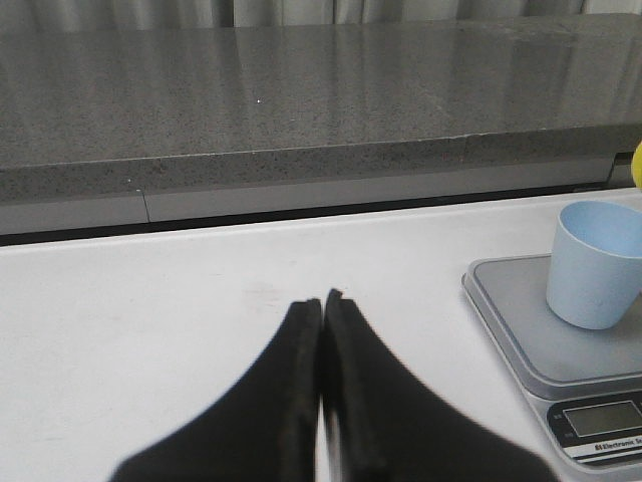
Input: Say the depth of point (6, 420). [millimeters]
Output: ~370 millimeters
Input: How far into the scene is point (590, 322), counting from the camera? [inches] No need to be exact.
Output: ~15 inches
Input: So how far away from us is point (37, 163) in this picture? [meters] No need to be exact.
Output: ~0.52 meters
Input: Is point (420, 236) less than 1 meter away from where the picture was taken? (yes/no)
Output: yes
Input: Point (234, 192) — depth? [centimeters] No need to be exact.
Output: ~58 centimeters
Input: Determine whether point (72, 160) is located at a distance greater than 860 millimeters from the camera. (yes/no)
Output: no
